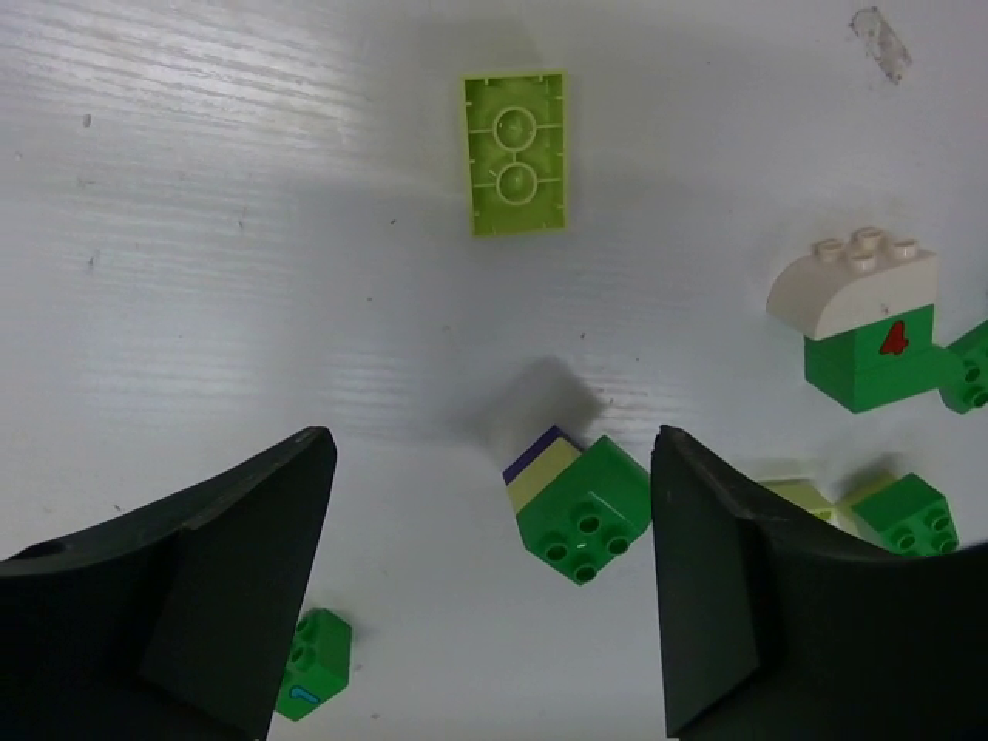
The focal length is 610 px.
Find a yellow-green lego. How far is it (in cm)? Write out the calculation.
Position in the image: (513, 111)
Edges: (514, 73), (517, 232)
Size in pixels = sqrt((517 - 514)^2 + (232 - 73)^2) = 159 px
Actual size: about 4.6 cm
Distance from the camera = focal length * actual size / size in pixels = 610 * 4.6 / 159 = 17.6 cm
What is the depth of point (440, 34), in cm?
18.5
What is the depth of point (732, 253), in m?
0.232
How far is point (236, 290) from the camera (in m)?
0.209
